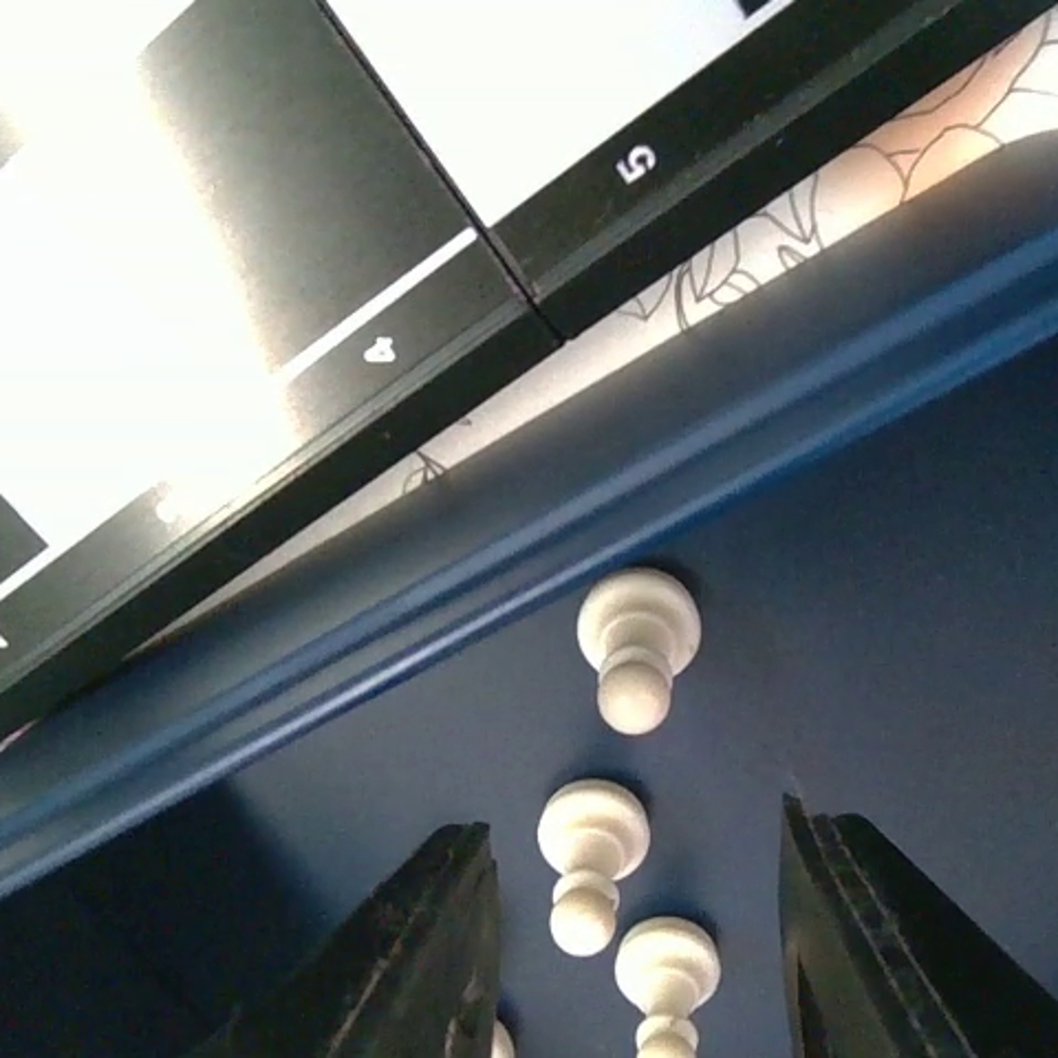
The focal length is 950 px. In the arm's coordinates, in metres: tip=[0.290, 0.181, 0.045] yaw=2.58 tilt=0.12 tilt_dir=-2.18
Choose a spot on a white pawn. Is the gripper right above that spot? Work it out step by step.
White pawn: at (591, 825)
Spot straight below the gripper: (659, 697)
Error right in the picture ≈ -0.010 m
Error up in the picture ≈ -0.018 m
Picture right, in the arm's axes = (cos(yaw), sin(yaw)) = (cos(2.58), sin(2.58)) = (-0.846, 0.533)
Picture up, in the arm's axes = (-sin(yaw), cos(yaw)) = (-0.533, -0.846)
Move = error right × picture right + error up × picture up = -0.010 × (-0.846, 0.533) + (-0.018) × (-0.533, -0.846) = (0.018, 0.010) m
Goal = tip + move = (0.290, 0.181) + (0.018, 0.010) = (0.308, 0.191) m
Length of the move = √(0.018² + 0.010²) = 0.021 m
Lined up (within 0.02 m)? 0.021 ≥ 0.02, so no
